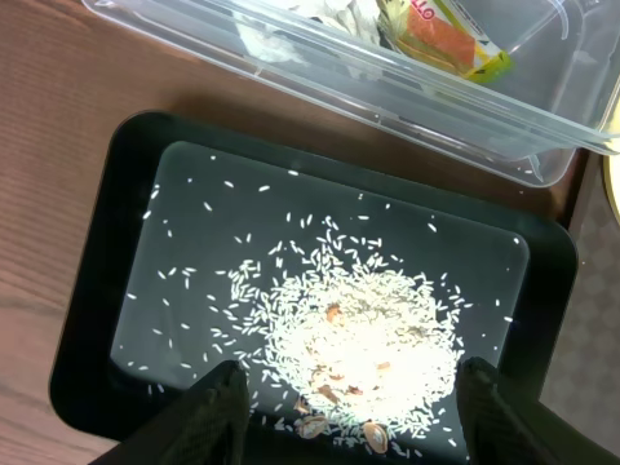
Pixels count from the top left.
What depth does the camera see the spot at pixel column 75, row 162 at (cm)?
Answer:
28.6
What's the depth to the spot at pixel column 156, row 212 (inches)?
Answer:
11.0
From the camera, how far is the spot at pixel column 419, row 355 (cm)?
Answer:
26.6
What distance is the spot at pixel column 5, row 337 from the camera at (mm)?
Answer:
294
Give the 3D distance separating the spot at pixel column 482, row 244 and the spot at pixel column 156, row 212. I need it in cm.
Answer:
21.1
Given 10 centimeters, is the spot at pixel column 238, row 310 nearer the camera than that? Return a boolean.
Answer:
false
